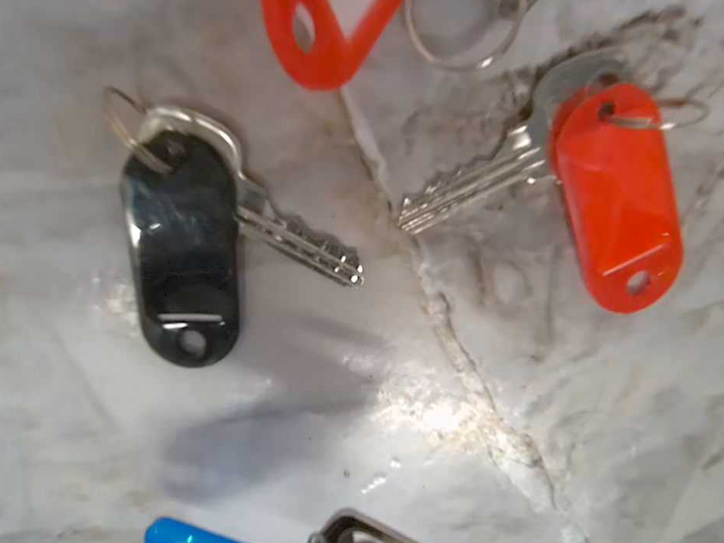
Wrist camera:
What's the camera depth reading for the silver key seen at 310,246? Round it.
11 cm
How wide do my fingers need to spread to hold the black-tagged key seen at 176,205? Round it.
2 cm
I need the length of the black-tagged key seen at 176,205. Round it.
5 cm
